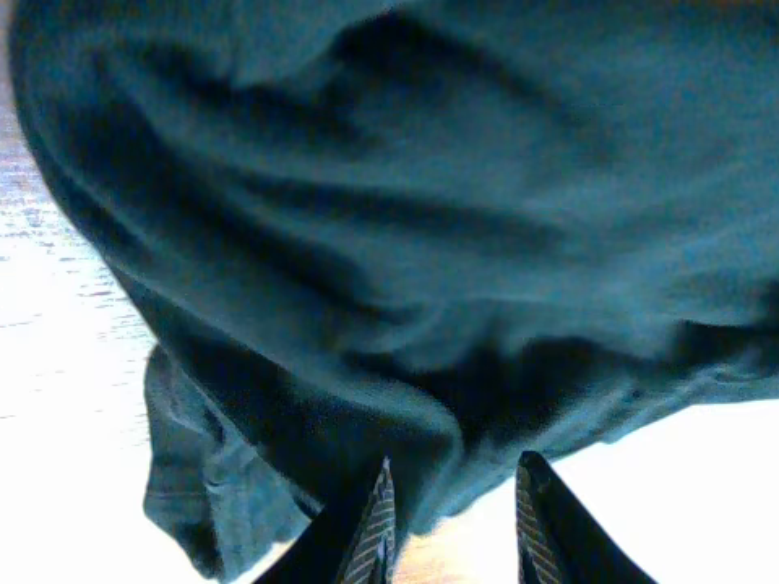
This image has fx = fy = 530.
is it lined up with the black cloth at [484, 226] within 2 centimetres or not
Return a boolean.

False

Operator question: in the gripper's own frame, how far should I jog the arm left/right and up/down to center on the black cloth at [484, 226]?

Right 0.7 centimetres, up 3.2 centimetres

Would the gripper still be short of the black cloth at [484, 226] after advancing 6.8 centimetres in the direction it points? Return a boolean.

False

